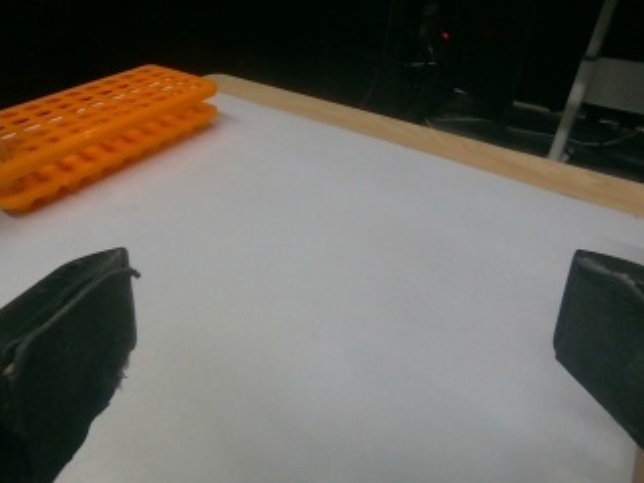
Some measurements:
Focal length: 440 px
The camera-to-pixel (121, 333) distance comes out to 77 millimeters.
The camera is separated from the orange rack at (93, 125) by 383 millimeters.
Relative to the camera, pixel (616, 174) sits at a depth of 1594 millimeters.
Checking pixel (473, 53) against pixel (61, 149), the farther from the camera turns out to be pixel (473, 53).
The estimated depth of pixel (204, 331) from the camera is 262 millimeters.
